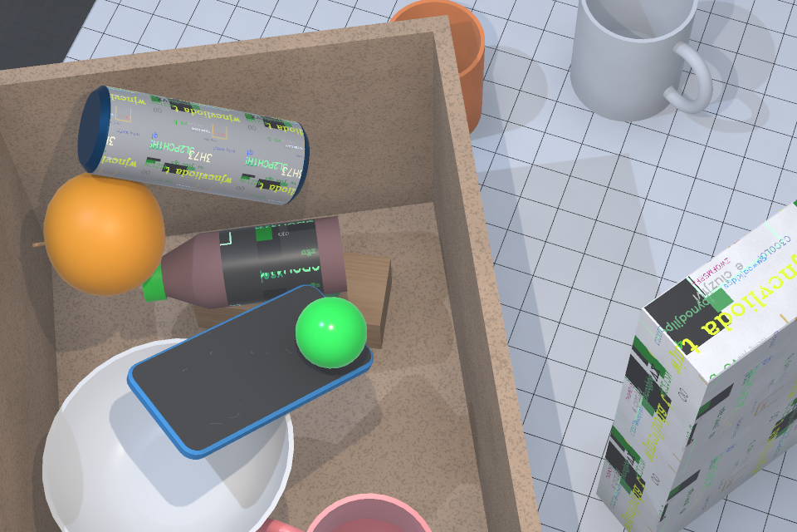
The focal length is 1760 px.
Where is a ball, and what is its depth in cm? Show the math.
Location: (331, 332)
Endpoints: (295, 332), (366, 332)
Size in pixels = 366 - 295 = 71 px
Physical size: about 4.2 cm
Distance = focal length * physical size / size in pixels = 1760 * 4.2 / 71 = 104.1 cm
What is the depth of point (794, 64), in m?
1.335
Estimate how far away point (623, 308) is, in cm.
124.5
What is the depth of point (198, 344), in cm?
104.4
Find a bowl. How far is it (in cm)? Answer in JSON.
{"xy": [144, 470], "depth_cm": 107.7}
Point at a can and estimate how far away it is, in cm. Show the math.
Location: (192, 146)
Endpoints: (80, 126), (307, 168)
Size in pixels = sqrt((307 - 80)^2 + (168 - 126)^2) = 231 px
Physical size: about 13.9 cm
Distance = focal length * physical size / size in pixels = 1760 * 13.9 / 231 = 105.9 cm
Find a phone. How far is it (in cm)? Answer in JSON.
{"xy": [236, 376], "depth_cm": 103.8}
